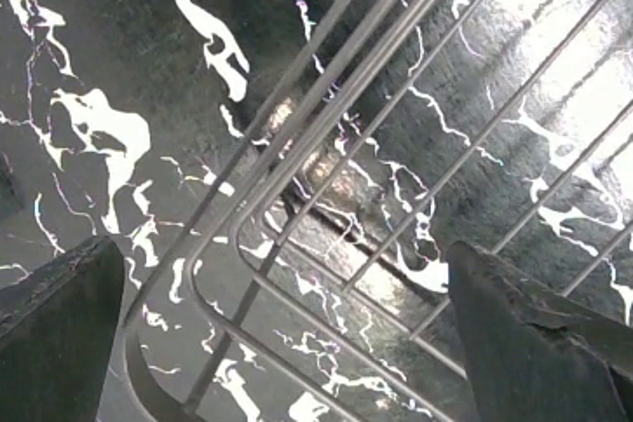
(1) L/R offset to the dish rack at column 307, row 238 from the tips? Measure in millimeters. Use a full sentence.
Solution: The side-to-side move that centers the gripper on the dish rack at column 307, row 238 is 6 millimetres right.
(2) How much distance separates the camera from the dish rack at column 307, row 238? Measure in millimeters. Use a full sentence.
Solution: The camera is separated from the dish rack at column 307, row 238 by 261 millimetres.
